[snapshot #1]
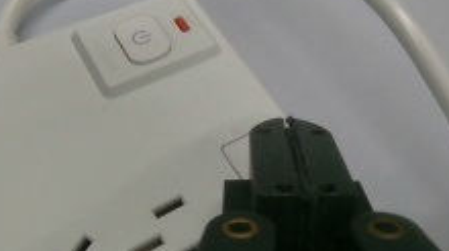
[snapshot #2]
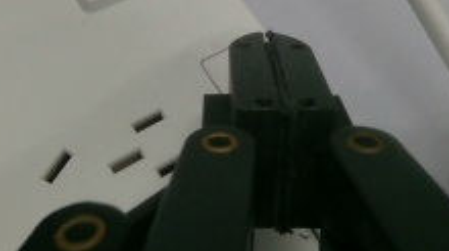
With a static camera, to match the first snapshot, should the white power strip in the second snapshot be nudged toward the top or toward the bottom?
Toward the bottom.

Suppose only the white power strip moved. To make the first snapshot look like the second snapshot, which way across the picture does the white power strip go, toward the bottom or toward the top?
Toward the top.

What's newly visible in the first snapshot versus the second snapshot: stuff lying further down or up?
Up.

